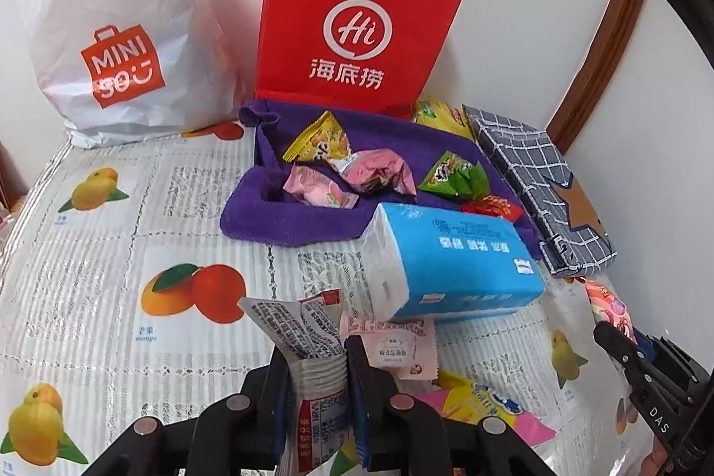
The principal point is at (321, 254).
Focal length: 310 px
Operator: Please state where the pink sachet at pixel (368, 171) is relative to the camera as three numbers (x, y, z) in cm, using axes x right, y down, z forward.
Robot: (4.8, -9.0, 27.7)
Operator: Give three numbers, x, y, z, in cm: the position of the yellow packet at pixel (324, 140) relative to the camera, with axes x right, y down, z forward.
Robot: (0.6, -13.1, 29.8)
